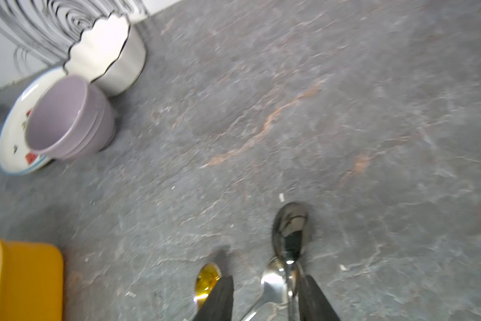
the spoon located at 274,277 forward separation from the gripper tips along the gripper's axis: 65 millimeters
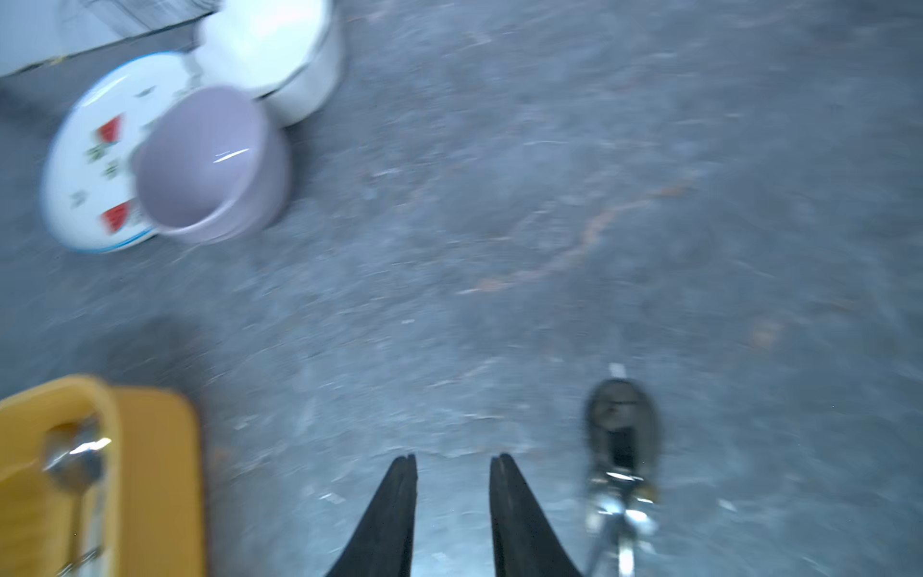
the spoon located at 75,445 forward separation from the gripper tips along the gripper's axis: 107 millimeters
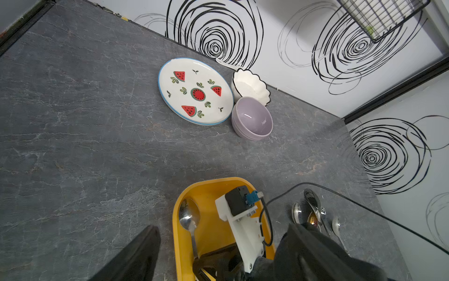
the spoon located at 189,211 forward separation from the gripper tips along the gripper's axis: 142 millimeters
